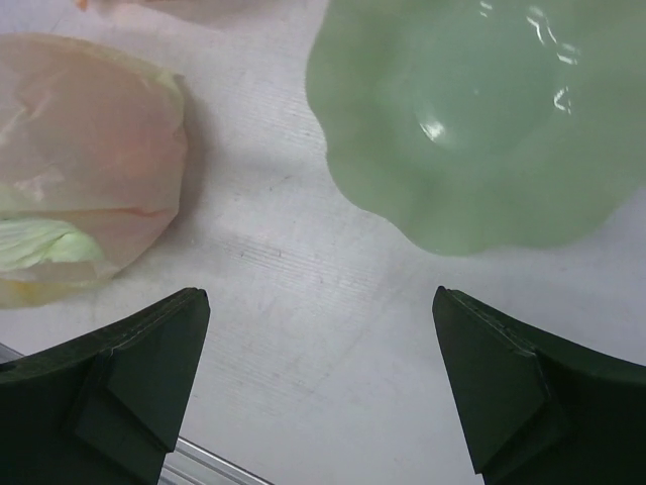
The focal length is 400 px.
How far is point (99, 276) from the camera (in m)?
0.349
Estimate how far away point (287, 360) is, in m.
0.379
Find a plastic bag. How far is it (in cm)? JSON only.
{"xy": [93, 136], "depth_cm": 27.4}
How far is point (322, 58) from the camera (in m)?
0.272
